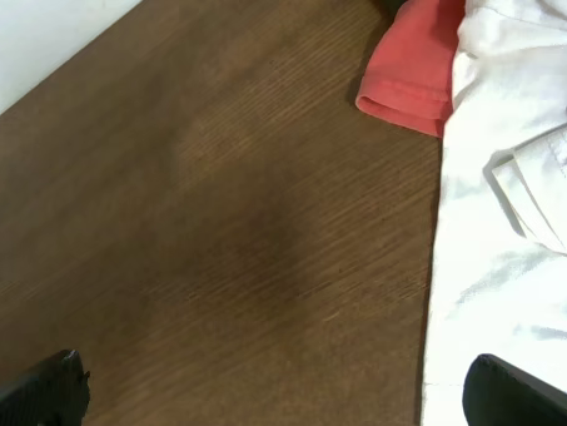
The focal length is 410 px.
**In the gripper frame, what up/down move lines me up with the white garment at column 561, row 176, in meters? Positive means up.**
0.021

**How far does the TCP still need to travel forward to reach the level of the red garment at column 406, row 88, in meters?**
0.142

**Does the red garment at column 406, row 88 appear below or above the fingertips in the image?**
above

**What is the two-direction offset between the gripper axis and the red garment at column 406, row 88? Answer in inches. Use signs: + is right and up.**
2.5, 1.9

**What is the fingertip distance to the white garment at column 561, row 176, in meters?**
0.147

